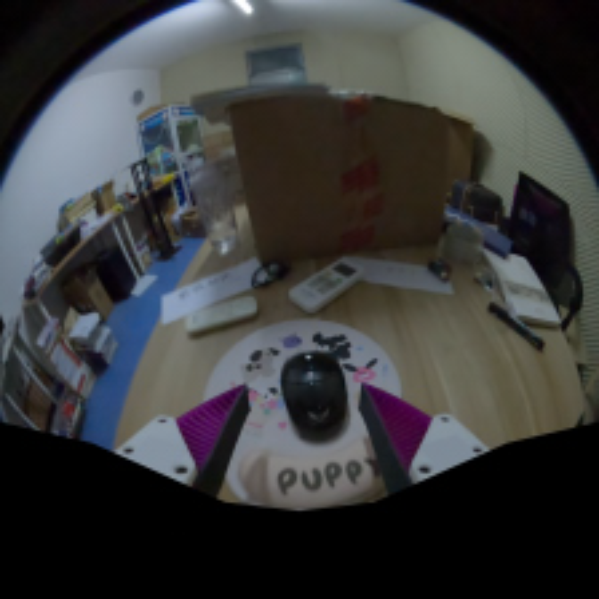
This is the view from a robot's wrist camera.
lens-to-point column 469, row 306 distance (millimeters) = 316
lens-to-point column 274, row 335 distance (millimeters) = 318
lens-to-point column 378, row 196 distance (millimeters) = 383
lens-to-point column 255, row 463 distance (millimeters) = 177
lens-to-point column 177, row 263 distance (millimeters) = 2031
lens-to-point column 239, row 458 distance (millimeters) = 189
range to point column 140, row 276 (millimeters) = 1944
